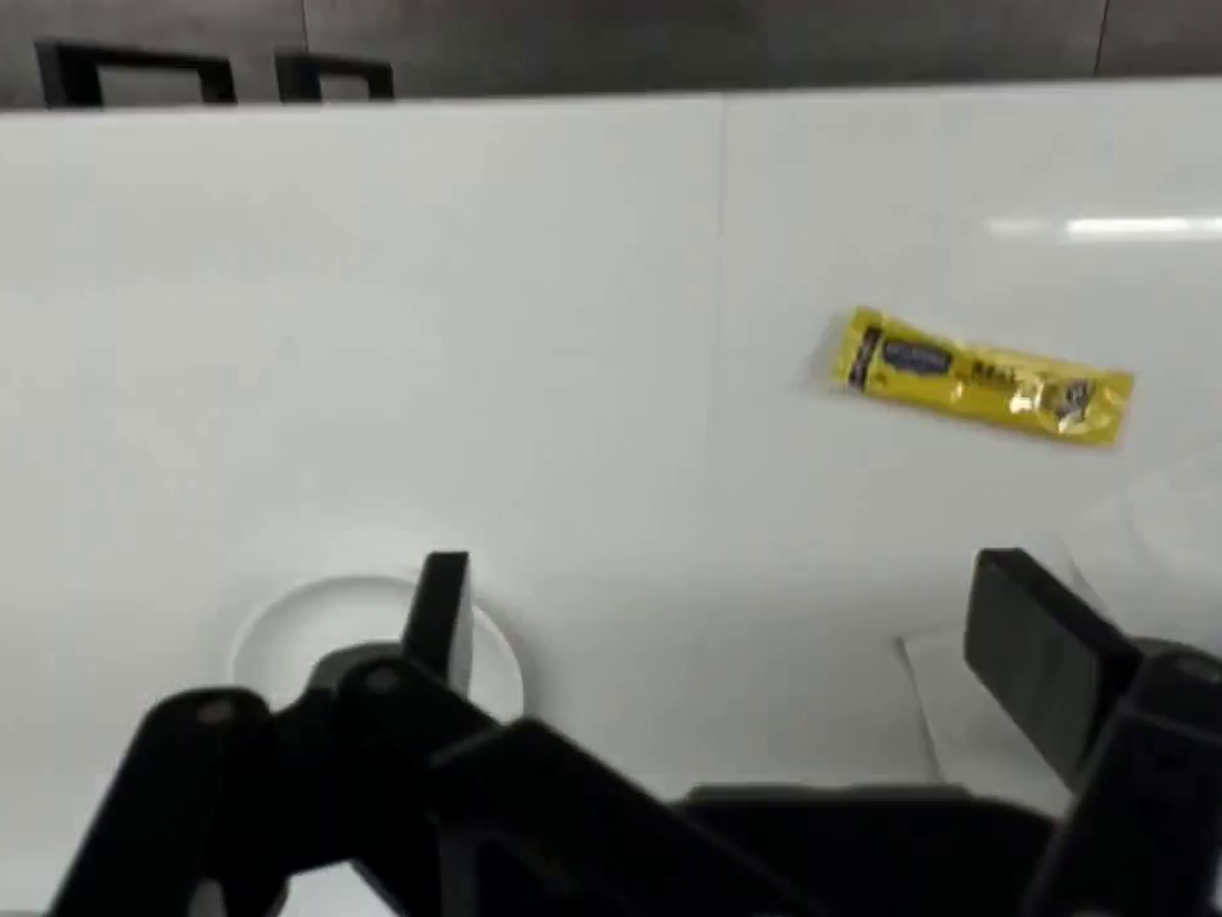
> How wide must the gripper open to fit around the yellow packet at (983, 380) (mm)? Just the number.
27
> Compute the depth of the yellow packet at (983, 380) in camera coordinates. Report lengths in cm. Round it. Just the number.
34
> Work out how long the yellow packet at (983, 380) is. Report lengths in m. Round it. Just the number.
0.11
